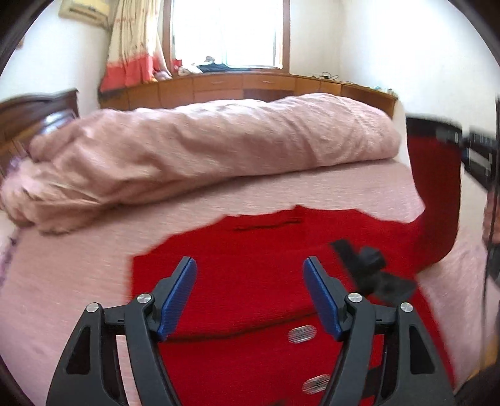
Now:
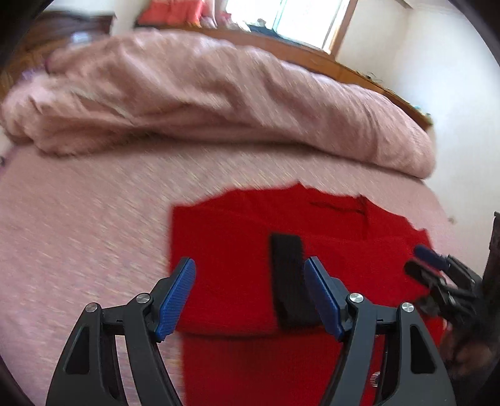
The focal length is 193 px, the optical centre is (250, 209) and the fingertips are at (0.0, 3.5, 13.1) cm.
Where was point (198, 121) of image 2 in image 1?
[141, 189]
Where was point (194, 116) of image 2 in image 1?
[136, 187]
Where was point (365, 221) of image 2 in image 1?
[301, 228]
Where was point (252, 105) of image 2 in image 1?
[173, 163]
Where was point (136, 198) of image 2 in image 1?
[110, 256]
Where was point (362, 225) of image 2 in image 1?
[297, 233]
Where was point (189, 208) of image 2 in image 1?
[142, 256]
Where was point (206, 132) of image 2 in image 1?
[151, 195]
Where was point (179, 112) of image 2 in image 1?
[124, 187]
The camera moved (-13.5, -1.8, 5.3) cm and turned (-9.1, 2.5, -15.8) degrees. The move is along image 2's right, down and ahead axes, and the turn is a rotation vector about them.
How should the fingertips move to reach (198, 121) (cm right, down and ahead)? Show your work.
Same point in image 1: (141, 189)
Lens distortion: too large to triangulate
Estimated depth ≈ 28.8 cm
Right of the camera ≈ -8.6 cm
Down from the camera ≈ -14.6 cm
From the fingertips = (right, down, depth) - fingertips = (-8.6, -14.6, 28.8) - (0.0, 3.5, 13.1) = (-8.6, -18.1, 15.7) cm
Between the fingers? no
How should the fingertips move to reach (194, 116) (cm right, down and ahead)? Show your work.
Same point in image 1: (136, 187)
Lens distortion: too large to triangulate
Estimated depth ≈ 27.7 cm
Right of the camera ≈ -9.0 cm
Down from the camera ≈ -15.1 cm
From the fingertips = (right, down, depth) - fingertips = (-9.0, -15.1, 27.7) - (0.0, 3.5, 13.1) = (-9.0, -18.6, 14.6) cm
Between the fingers? no
